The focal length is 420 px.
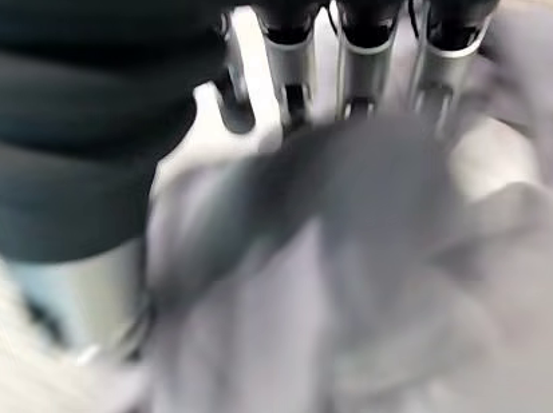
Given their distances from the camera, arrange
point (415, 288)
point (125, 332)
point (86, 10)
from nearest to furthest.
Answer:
point (86, 10)
point (415, 288)
point (125, 332)

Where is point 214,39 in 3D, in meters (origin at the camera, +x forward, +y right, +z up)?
(0.083, -0.012, 0.033)

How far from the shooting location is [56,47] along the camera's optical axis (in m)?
0.069

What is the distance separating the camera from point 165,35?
75 millimetres

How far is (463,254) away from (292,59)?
0.293 ft

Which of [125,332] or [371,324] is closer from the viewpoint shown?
[371,324]

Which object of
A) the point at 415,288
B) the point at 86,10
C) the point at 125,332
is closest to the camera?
the point at 86,10

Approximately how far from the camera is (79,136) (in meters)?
0.082

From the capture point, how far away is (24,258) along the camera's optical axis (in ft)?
0.346

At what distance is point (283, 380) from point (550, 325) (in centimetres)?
6.1

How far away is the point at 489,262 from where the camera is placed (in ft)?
0.302

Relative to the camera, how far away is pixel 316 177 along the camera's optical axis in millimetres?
103

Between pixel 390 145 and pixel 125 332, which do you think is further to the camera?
pixel 125 332

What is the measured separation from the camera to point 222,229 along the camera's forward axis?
0.110m

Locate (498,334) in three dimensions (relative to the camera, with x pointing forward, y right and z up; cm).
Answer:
(8.5, 4.7, -2.7)

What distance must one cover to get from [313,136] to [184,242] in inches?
1.81

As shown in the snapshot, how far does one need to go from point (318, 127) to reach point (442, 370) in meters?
0.068

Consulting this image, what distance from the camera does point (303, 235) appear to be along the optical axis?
0.099 meters

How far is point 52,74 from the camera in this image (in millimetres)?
71

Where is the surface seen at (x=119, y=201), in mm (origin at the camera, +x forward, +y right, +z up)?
(102, -36, 1)

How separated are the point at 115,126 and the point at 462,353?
0.274 ft
